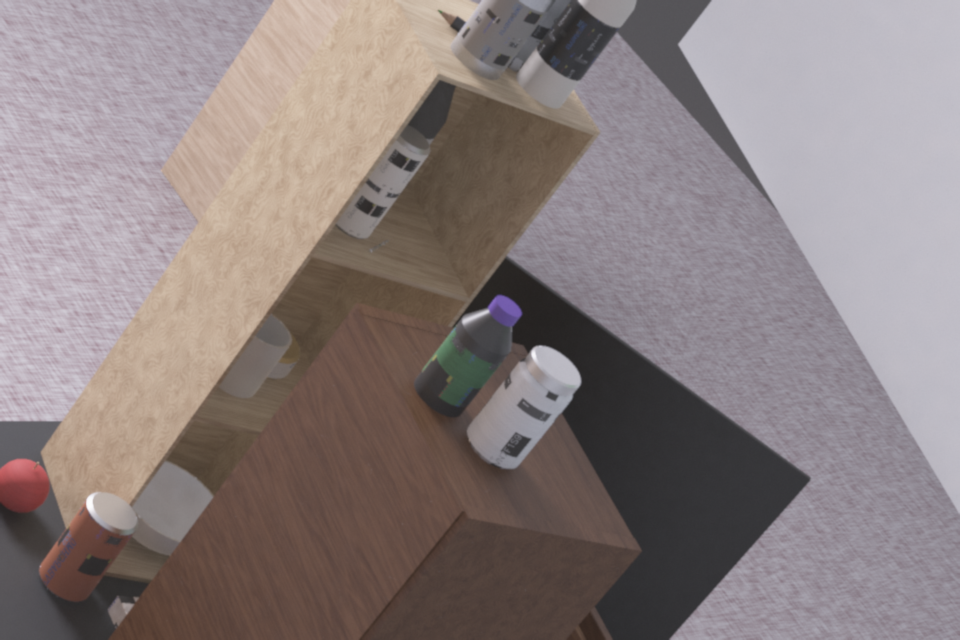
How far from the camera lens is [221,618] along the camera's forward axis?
249.0 centimetres

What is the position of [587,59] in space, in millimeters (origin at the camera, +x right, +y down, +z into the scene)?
(116, -281, 2592)

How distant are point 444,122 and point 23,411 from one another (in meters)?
1.984

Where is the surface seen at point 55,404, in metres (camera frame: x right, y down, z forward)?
(-0.806, 0.160, 4.572)

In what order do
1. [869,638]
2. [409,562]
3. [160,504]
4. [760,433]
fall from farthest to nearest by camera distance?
[760,433] > [869,638] > [160,504] > [409,562]

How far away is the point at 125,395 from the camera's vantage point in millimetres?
2840

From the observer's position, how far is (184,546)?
2566 mm

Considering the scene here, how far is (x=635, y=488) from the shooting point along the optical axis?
3001 mm

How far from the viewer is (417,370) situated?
2397 millimetres

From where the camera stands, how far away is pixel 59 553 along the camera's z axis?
108.34 inches

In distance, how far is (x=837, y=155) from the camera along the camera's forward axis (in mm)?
7600

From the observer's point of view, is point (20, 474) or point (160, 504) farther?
point (160, 504)

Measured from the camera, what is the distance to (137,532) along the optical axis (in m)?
2.886

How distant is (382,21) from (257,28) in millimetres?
2778

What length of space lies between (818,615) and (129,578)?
10.383 ft

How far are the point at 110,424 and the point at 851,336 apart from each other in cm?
470.6

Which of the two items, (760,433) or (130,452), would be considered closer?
(130,452)
